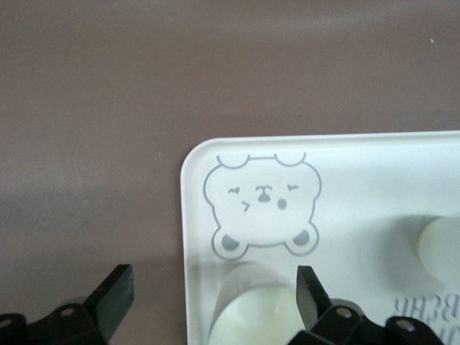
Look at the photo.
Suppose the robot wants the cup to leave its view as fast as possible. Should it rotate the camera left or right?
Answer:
left
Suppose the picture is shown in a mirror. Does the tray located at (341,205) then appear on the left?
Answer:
yes
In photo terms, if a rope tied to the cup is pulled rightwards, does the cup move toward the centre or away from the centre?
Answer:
away from the centre
